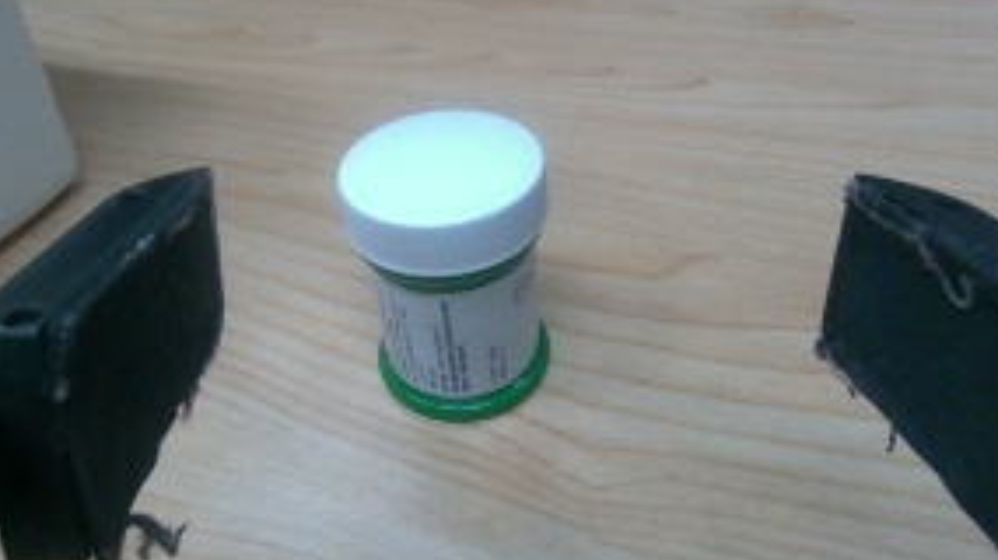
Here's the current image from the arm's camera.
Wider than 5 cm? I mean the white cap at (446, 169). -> no
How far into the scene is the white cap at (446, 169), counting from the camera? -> 14.5 cm
